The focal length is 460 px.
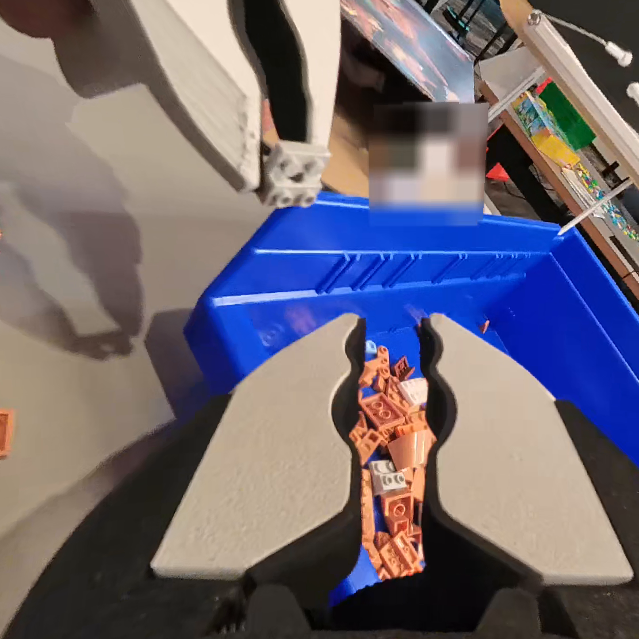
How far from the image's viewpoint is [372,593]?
0.146 m

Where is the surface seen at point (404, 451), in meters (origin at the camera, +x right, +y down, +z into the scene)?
(0.047, 0.070, 0.232)

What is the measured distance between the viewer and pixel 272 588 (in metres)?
0.060

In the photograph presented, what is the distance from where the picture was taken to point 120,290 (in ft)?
0.745

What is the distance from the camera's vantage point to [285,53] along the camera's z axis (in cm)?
13.1

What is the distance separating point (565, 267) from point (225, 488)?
345 millimetres

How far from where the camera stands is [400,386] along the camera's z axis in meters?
0.267

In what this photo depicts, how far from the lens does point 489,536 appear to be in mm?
63

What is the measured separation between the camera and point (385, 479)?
222mm

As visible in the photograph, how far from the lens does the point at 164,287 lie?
0.240 metres

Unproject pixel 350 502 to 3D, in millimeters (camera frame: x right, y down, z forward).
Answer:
(6, 29, 71)

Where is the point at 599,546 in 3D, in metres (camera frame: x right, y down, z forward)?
(0.041, 0.033, 0.059)

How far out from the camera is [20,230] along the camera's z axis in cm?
22.1
